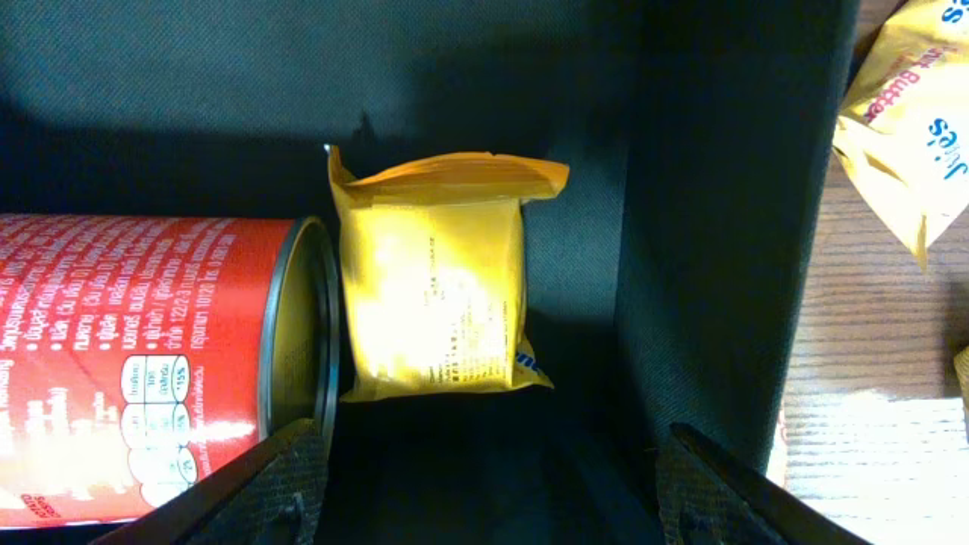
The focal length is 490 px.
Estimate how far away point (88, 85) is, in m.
0.125
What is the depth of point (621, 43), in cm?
14.0
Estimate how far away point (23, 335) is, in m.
0.083
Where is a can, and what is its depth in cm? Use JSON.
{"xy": [170, 323], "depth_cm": 8.5}
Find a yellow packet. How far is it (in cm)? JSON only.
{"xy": [432, 235], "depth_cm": 12.0}
